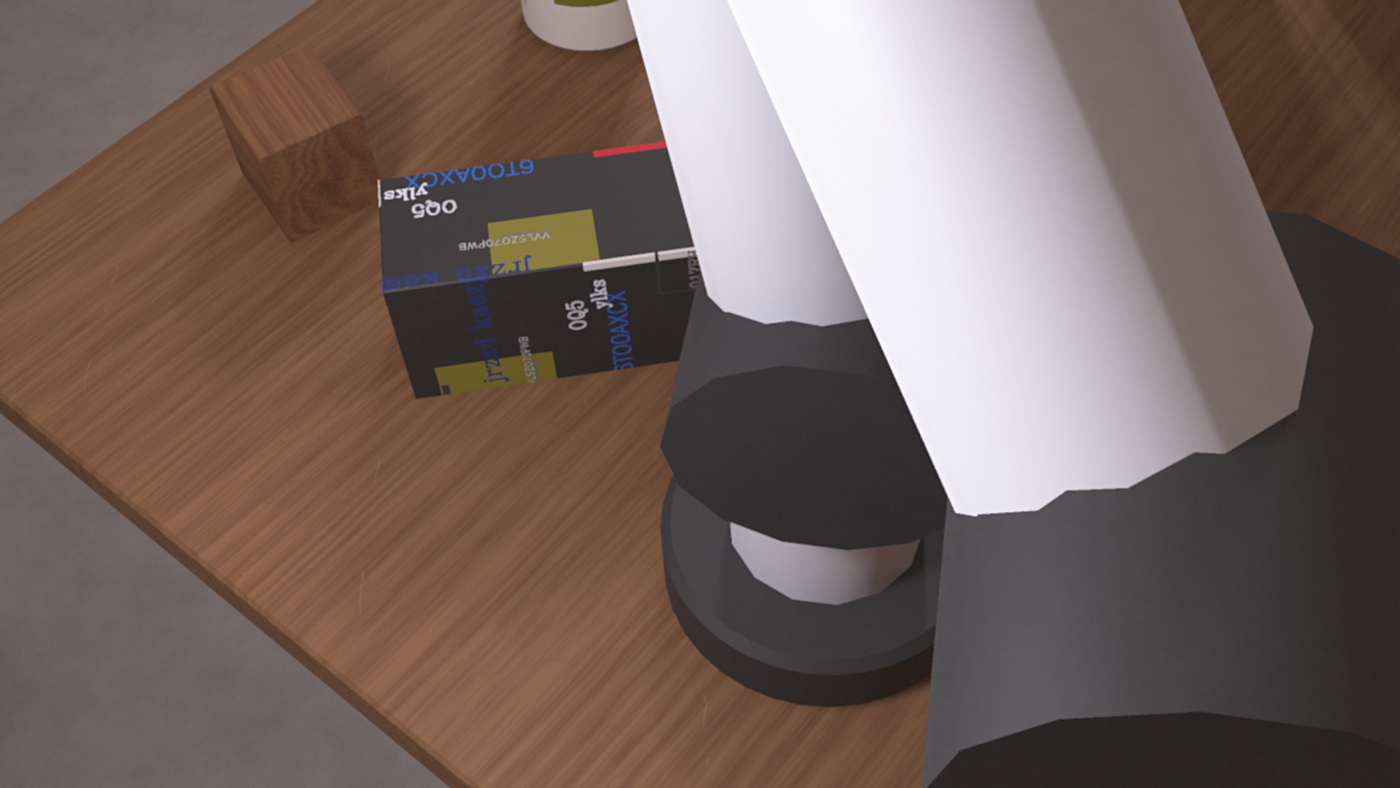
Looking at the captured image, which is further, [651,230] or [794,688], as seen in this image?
[651,230]

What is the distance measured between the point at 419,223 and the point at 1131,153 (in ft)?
1.358

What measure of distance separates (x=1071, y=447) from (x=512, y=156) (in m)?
0.525

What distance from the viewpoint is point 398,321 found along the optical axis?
606 mm

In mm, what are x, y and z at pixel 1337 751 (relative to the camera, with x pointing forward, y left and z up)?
(223, -95, -53)

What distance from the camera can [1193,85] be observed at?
253mm

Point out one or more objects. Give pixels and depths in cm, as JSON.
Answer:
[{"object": "box", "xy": [537, 268], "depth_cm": 59.6}]

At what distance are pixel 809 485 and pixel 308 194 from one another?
1.120ft

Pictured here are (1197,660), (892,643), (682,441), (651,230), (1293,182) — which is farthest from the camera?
(1293,182)

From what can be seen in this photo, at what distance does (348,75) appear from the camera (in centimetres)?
77.6

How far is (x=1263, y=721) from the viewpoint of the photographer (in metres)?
0.219

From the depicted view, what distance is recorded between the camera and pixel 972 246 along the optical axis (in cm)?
24.9

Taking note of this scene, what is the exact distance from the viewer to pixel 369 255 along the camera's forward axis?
0.701m

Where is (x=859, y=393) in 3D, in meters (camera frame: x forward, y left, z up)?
(0.413, -0.044, 0.000)

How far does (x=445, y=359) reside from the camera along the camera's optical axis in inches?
24.82

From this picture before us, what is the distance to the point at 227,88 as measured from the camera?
689 mm

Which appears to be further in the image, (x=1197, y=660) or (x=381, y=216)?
(x=381, y=216)

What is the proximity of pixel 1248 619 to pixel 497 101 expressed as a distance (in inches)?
23.36
